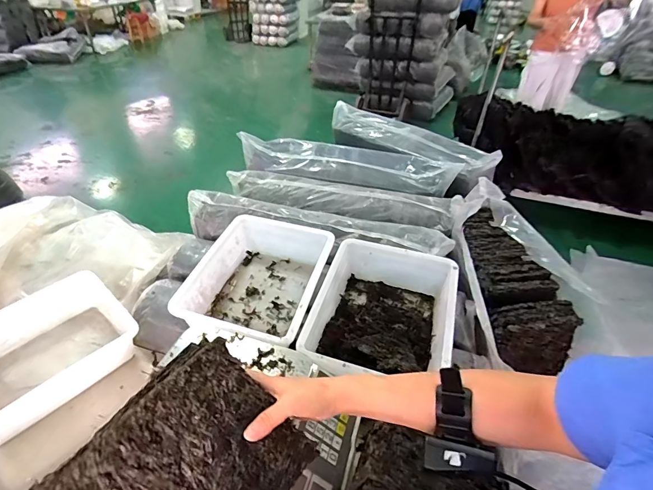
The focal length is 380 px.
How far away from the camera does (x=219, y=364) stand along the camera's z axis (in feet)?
1.324

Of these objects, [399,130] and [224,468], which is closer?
[224,468]

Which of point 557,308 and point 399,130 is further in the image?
point 399,130

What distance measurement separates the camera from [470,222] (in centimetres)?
111.2

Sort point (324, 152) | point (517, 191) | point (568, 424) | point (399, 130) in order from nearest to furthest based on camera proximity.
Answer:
point (568, 424) < point (324, 152) < point (399, 130) < point (517, 191)

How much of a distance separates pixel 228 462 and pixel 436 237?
816mm

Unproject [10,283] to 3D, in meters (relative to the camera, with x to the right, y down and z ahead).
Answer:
(-0.894, 0.109, 1.020)

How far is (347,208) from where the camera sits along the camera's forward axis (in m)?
1.192

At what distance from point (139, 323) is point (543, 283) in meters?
0.950

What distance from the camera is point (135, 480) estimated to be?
32.8cm

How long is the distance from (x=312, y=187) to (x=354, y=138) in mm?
489

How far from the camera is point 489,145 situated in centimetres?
210.4

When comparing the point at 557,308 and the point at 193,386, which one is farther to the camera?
the point at 557,308

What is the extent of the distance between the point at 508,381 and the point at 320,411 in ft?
0.667

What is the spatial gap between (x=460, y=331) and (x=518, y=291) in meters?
0.160

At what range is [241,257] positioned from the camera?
1.024m

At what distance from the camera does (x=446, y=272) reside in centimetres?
89.0

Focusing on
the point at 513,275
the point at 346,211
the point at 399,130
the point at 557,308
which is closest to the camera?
the point at 557,308

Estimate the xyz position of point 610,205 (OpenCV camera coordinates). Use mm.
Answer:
(1576, -222, 2181)

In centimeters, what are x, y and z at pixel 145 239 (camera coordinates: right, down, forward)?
(-57.1, -1.7, 116.2)

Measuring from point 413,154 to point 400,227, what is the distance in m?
0.439

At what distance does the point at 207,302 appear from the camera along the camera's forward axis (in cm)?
88.0

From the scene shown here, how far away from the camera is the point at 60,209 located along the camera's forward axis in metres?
1.188
